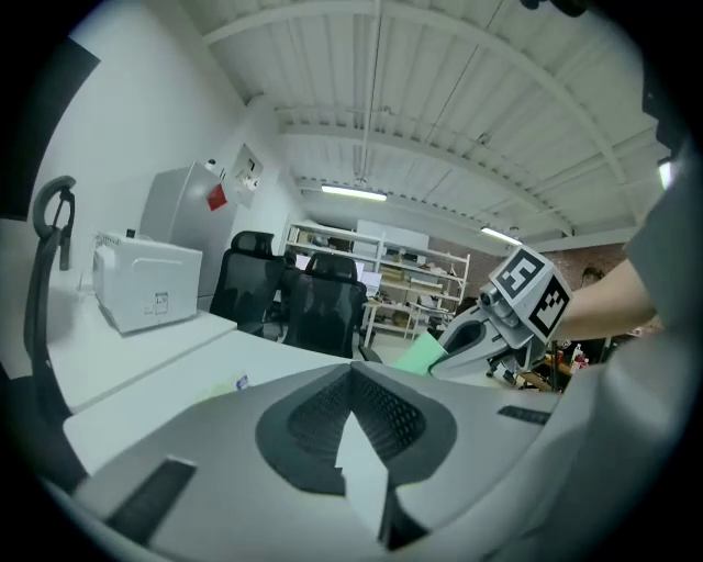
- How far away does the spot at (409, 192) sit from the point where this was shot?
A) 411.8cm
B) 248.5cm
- A
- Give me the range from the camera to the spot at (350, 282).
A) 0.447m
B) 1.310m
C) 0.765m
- B
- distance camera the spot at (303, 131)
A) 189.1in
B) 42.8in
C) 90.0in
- C
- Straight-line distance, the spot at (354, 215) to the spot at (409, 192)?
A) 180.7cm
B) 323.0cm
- A
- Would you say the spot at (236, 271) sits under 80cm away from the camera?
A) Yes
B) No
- B
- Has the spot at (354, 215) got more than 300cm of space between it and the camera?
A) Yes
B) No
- A
